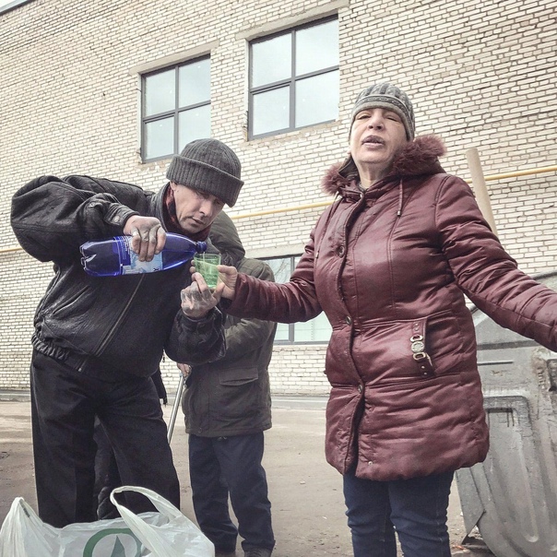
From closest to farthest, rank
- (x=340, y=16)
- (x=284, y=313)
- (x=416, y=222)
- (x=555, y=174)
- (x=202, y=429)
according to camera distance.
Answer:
1. (x=416, y=222)
2. (x=284, y=313)
3. (x=202, y=429)
4. (x=555, y=174)
5. (x=340, y=16)

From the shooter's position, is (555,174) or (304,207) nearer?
(555,174)

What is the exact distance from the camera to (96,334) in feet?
6.67

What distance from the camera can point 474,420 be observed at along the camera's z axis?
5.53 ft

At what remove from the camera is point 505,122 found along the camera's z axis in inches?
303

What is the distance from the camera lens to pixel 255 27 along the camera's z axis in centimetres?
951

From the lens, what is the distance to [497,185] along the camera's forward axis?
7.70 m

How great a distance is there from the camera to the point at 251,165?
376 inches

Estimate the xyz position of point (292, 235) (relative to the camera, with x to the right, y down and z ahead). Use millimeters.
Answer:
(210, -630, 9117)

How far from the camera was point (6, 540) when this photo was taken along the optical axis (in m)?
1.68

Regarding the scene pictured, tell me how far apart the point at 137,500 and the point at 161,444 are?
0.20 m

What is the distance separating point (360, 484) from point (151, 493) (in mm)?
621

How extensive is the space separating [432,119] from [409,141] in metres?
6.60

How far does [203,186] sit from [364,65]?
23.1 feet

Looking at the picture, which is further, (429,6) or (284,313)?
(429,6)

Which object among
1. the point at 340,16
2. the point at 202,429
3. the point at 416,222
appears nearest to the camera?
the point at 416,222

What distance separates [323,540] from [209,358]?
1.74 meters

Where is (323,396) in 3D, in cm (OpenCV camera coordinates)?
(62, 163, 863)

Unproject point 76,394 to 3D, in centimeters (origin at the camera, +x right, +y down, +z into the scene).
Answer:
(-67, 39, 207)

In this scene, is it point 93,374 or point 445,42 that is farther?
point 445,42

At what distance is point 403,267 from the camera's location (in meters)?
1.75

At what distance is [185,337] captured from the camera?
2.15m

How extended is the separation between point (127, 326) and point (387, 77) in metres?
7.28
